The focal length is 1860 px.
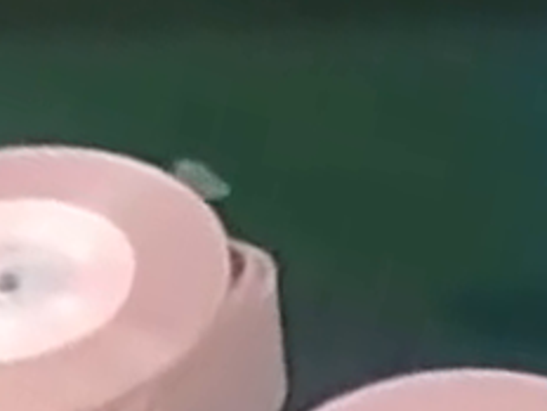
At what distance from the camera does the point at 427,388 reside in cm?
40.2

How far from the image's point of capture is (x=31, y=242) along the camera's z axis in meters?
0.46

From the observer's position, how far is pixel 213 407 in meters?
0.44

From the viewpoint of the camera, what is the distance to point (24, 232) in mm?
462

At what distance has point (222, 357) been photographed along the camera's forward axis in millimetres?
442

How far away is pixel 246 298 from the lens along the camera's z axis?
0.45 meters

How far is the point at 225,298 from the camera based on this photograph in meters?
0.44

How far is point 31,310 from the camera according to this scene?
1.443 feet
